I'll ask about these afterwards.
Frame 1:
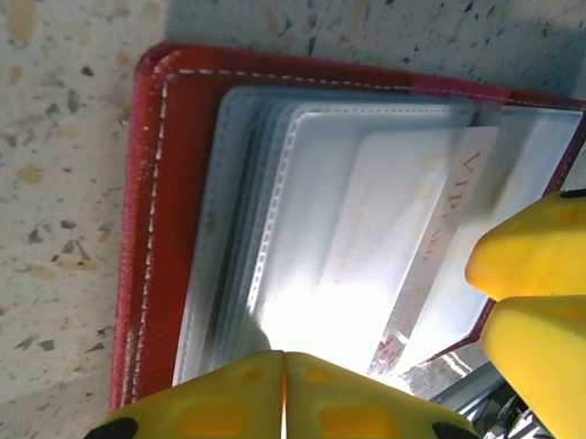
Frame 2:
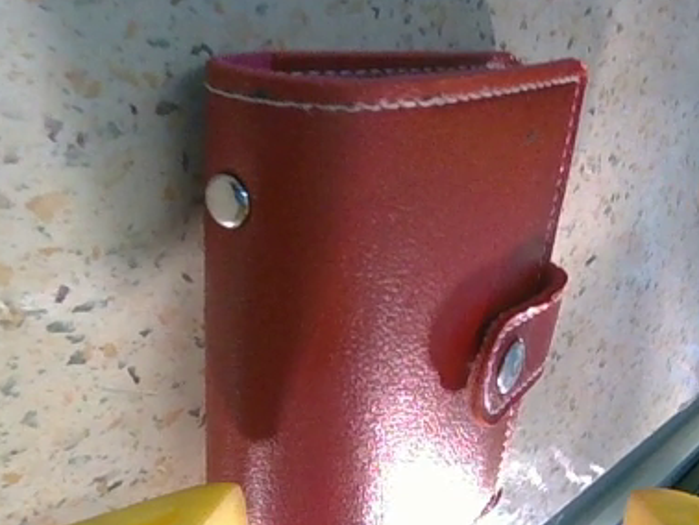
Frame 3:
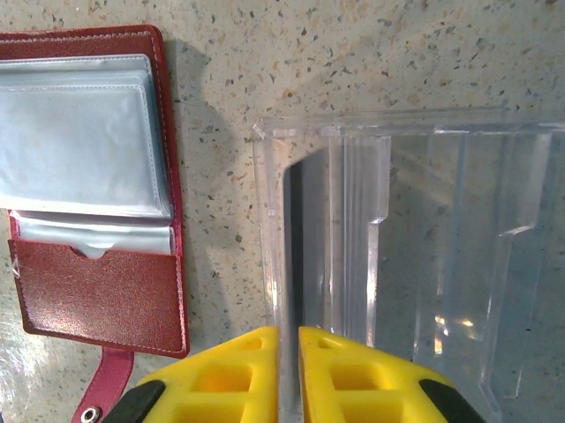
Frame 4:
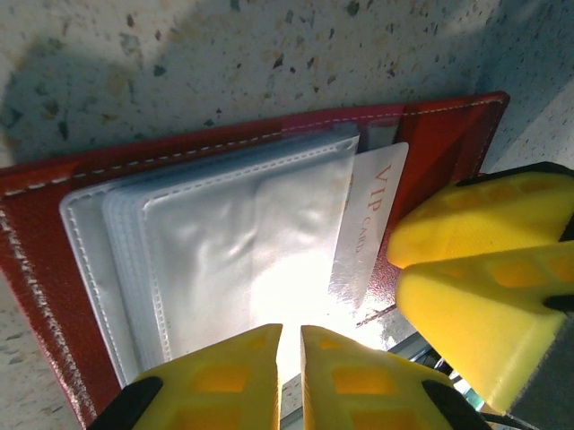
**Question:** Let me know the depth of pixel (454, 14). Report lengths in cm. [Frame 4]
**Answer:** 10.2

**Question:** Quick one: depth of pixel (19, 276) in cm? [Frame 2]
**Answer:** 8.9

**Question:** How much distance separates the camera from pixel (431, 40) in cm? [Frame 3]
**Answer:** 12.1

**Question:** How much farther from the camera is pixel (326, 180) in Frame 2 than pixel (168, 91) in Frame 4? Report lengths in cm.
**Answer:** 2.1

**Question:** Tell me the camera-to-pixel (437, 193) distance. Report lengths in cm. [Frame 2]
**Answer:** 10.0

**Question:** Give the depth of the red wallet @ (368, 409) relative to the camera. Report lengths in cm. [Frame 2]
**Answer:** 10.7

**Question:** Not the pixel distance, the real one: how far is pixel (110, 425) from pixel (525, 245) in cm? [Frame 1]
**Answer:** 11.2

